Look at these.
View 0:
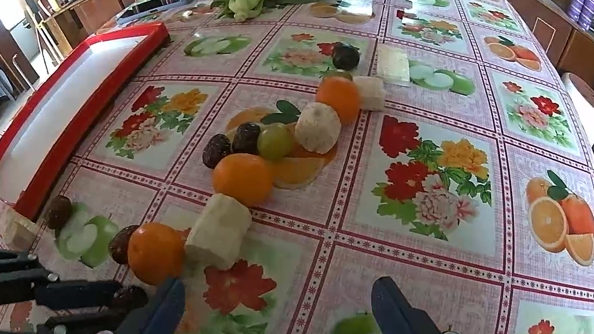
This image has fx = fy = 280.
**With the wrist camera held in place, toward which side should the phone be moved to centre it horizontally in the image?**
right

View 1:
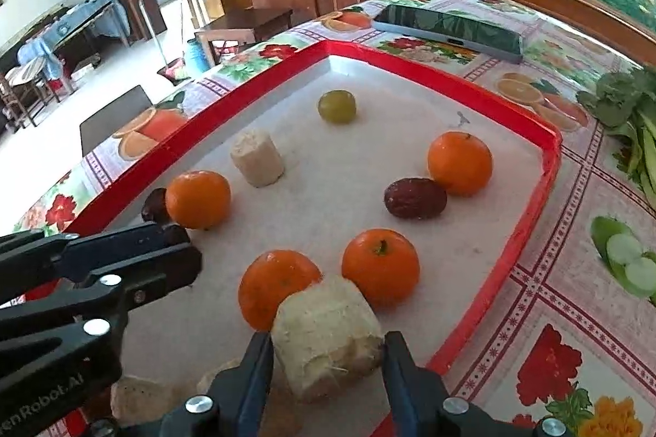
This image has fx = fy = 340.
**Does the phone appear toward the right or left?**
right

